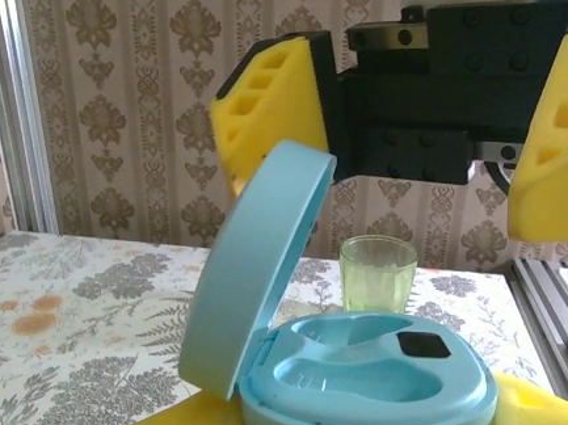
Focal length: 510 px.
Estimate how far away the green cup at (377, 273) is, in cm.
53.1
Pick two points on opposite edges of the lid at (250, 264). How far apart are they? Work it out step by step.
Real span ≈ 4.3 cm
Endpoints: (196, 386), (303, 146)
Span in the image = sqrt((303 - 196)^2 + (386 - 146)^2) = 263 px
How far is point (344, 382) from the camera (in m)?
0.084
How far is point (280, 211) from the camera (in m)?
0.077
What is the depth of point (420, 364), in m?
0.088
